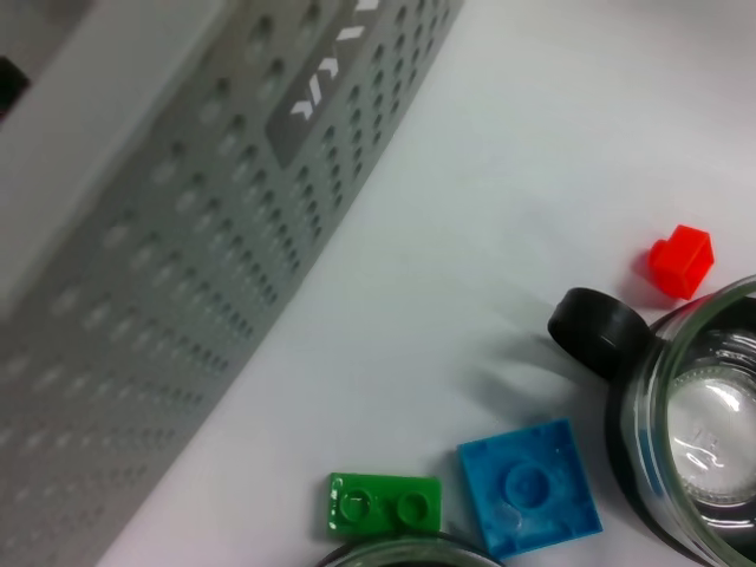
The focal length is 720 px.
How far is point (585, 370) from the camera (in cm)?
21.6
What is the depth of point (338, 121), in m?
0.165
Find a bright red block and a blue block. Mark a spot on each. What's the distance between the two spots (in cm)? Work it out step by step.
Bright red block: pixel (680, 260), depth ≈ 21.1 cm
Blue block: pixel (526, 475), depth ≈ 20.2 cm
Offset in the image plane ≈ 7.6 cm
Depth offset = 21.1 − 20.2 = 0.9 cm
Distance = √(offset in the image plane² + depth offset²) = √(7.6² + 0.9²) = 7.7 cm
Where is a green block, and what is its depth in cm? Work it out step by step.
Pixel: (369, 504)
Edges: (329, 503), (440, 509)
Apparent size = √((440 − 329)² + (509 − 503)²) = 111 px
Real size ≈ 3.1 cm
Depth = focal length × real size ÷ apparent size = 720 × 3.1 ÷ 111 = 20.1 cm
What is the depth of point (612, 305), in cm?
18.9
